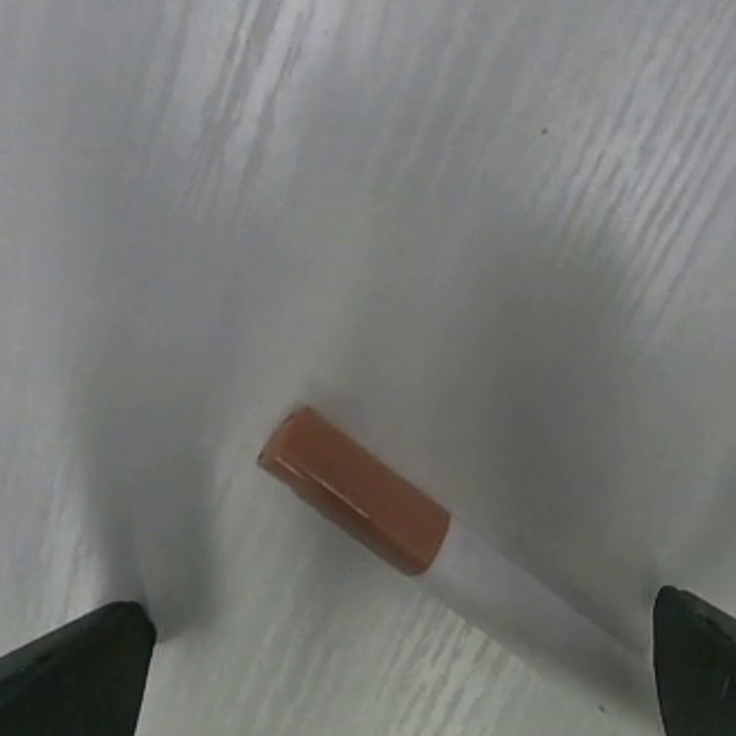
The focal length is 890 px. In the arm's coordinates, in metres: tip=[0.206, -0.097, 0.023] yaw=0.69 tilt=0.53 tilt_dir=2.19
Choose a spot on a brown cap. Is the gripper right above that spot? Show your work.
Brown cap: pixel (313, 456)
Spot straight below the gripper: (396, 601)
Gap right in the picture ≈ -0.012 m
Gap up in the picture ≈ 0.029 m
Picture right, in the arm's axes = (cos(yaw), sin(yaw)) = (cos(0.69), sin(0.69)) = (0.771, 0.637)
Picture up, in the arm's axes = (-sin(yaw), cos(yaw)) = (-0.637, 0.771)
Move = gap right × picture right + gap up × picture up = -0.012 × (0.771, 0.637) + 0.029 × (-0.637, 0.771) = (-0.028, 0.015) m
Target = tip + move = (0.206, -0.097) + (-0.028, 0.015) = (0.178, -0.082) m
Length of the move = √((-0.028)² + 0.015²) = 0.032 m
Lined up (within 0.02 m)? 0.032 ≥ 0.02, so no
